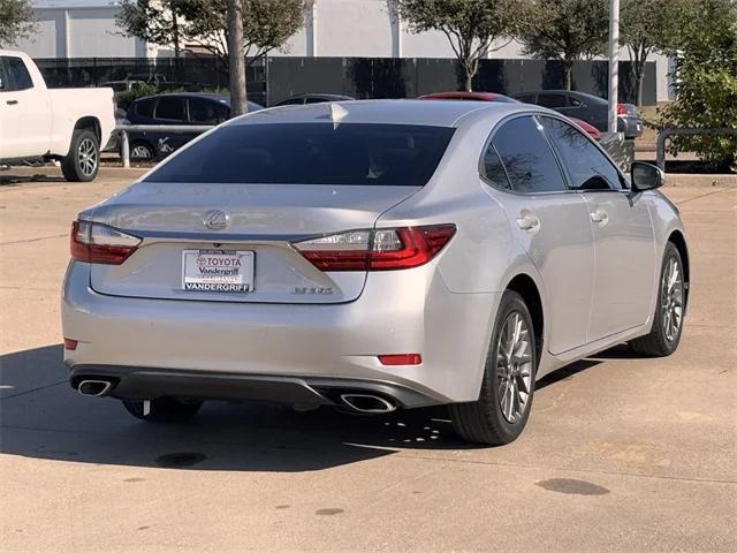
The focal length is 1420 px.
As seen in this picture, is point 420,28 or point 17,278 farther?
point 420,28

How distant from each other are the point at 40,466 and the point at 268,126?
1981mm

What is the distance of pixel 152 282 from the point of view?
604cm

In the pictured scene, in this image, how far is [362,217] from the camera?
19.0ft

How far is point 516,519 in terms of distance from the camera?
18.0 feet

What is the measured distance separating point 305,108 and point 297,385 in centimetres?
206

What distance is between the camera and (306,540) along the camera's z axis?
5.23 m

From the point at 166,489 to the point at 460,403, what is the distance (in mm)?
1331

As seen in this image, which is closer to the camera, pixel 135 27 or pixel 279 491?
pixel 279 491

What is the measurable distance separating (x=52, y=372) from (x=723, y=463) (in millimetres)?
3977

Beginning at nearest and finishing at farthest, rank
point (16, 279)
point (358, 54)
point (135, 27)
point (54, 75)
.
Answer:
point (16, 279)
point (135, 27)
point (54, 75)
point (358, 54)

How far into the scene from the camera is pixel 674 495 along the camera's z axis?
5.79 m

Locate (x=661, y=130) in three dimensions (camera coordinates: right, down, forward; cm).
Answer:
(443, -220, 2145)

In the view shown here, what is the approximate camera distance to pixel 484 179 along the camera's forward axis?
6566 mm

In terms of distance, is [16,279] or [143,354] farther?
[16,279]

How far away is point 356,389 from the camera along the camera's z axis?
5.80 metres

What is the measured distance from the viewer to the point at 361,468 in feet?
20.5

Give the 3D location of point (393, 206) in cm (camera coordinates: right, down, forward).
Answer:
(10, -29, 589)

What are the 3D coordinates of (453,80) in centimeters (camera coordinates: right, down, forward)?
(303, -703, 5075)

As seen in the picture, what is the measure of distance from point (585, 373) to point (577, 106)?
86.0ft

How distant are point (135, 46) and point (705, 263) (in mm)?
51617

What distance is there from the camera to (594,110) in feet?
110

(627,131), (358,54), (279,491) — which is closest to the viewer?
(279,491)
